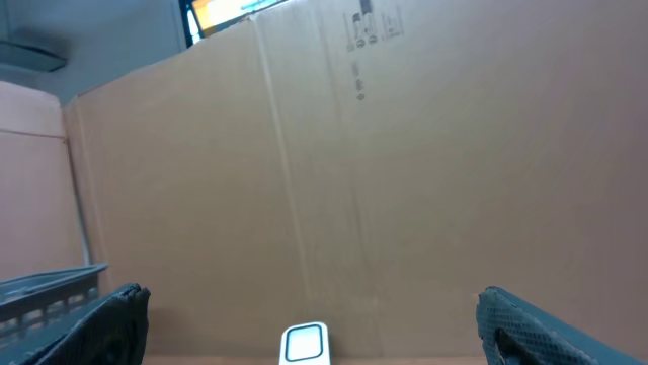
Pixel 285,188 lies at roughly 71.2cm from the camera.
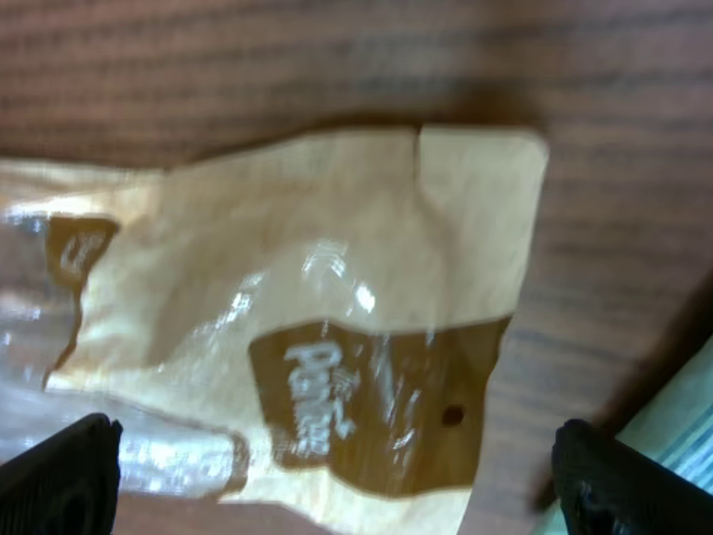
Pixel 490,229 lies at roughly 11.3cm from the camera.
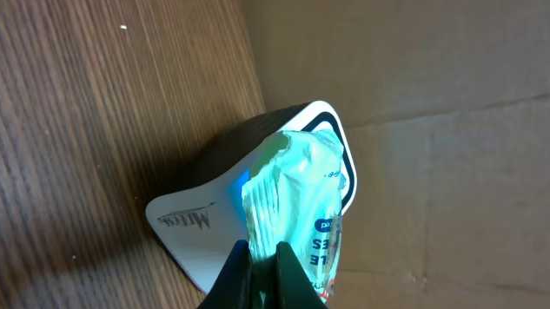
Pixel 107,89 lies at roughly 15.4cm from the camera.
